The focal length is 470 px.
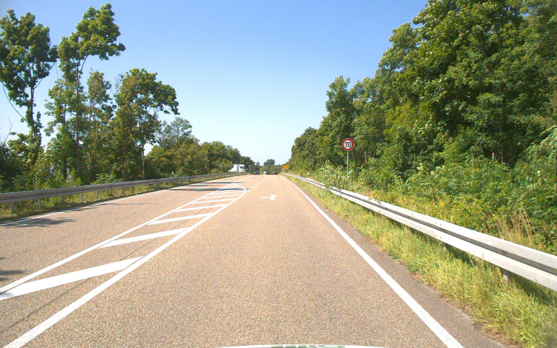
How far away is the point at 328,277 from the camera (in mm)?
6698

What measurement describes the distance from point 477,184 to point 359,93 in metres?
28.8

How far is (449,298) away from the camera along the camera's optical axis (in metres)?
5.63

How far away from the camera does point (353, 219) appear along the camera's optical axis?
13142 millimetres

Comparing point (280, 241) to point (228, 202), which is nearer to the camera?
point (280, 241)

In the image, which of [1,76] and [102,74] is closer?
[1,76]

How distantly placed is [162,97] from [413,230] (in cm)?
4631

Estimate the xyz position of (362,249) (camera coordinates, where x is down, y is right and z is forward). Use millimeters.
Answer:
(1461, 1563, 9195)

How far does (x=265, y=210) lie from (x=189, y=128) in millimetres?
60551

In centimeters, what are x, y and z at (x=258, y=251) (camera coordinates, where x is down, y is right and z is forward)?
(145, -46, 888)

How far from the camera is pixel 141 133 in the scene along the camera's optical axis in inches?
1729

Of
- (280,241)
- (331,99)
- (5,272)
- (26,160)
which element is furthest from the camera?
(331,99)

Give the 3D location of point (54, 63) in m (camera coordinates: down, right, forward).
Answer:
(-7.77, -17.27, 35.47)

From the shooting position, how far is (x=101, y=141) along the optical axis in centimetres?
4223

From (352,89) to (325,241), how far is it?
32.6m

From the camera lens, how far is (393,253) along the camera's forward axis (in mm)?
8332

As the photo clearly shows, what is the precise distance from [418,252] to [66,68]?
3886 centimetres

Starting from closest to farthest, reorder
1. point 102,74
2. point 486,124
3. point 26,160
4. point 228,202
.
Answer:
point 486,124 → point 228,202 → point 26,160 → point 102,74

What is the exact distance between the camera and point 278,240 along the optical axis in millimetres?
10351

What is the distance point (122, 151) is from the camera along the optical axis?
43.5 metres

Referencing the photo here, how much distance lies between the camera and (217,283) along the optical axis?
6363 mm

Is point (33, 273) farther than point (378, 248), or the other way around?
point (378, 248)

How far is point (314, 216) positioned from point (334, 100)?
28.1 m
